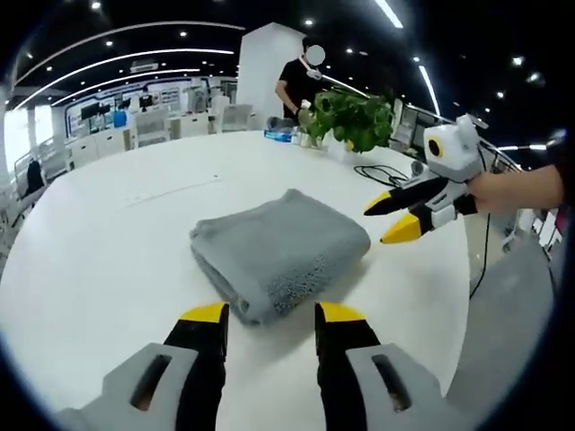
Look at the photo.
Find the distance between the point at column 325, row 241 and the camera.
roughly 20.6 centimetres
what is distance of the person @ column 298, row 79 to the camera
roughly 130.8 centimetres
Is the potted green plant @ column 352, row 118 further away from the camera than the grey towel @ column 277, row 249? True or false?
true
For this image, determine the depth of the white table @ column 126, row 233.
roughly 23.9 centimetres
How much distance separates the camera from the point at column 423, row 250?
roughly 28.7 centimetres
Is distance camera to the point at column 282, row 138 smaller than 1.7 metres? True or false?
true
